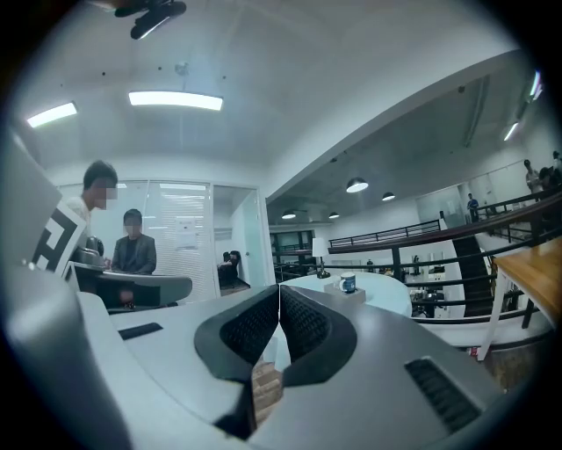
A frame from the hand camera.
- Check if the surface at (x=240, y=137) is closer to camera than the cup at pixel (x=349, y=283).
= no
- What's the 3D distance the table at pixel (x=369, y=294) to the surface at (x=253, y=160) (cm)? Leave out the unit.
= 285
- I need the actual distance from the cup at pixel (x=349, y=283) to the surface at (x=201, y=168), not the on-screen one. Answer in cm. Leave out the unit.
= 259
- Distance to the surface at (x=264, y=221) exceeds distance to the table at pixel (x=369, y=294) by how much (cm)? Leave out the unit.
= 191
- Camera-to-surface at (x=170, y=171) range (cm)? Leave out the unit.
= 174
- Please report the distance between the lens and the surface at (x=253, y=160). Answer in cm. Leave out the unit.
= 261
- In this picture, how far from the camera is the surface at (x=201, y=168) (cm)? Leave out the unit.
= 203
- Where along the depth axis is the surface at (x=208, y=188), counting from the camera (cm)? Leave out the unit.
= 207
